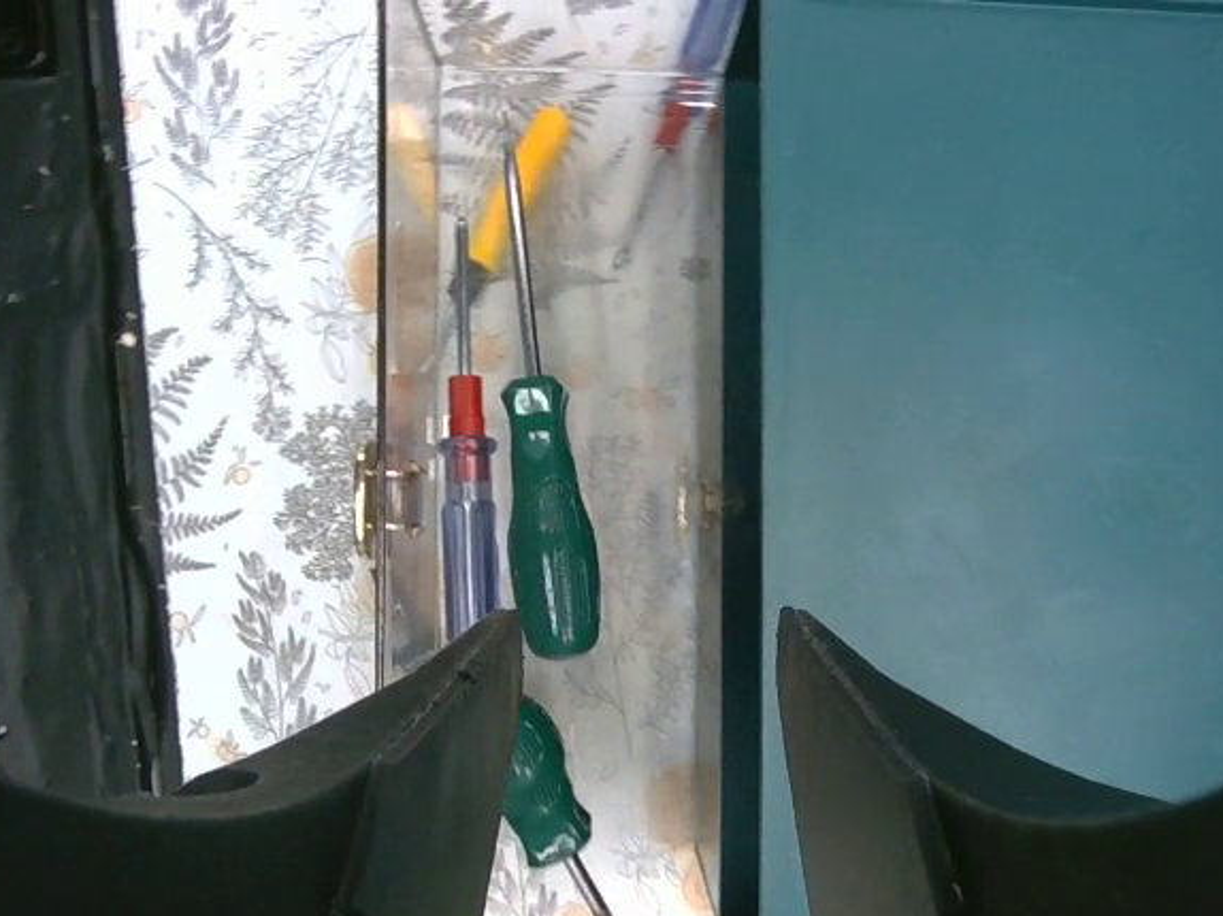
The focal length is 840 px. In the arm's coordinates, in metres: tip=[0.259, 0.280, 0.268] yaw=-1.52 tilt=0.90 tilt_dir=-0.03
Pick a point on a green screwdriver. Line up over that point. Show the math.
Green screwdriver: pixel (552, 522)
Where the gripper would land: (611, 586)
Offset right in the picture ~ -0.020 m
Offset up in the picture ~ 0.022 m
Picture right, in the arm's axes = (cos(yaw), sin(yaw)) = (cos(-1.52), sin(-1.52)) = (0.051, -0.999)
Picture up, in the arm's axes = (-sin(yaw), cos(yaw)) = (0.999, 0.051)
Move = offset right * picture right + offset up * picture up = -0.020 * (0.051, -0.999) + 0.022 * (0.999, 0.051) = (0.021, 0.021) m
Target = tip + move = (0.259, 0.280) + (0.021, 0.021) = (0.280, 0.301) m
Length of the move = sqrt(0.021**2 + 0.021**2) = 0.030 m
Lined up to begin with (within 0.02 m)? 0.030 >= 0.02, so no
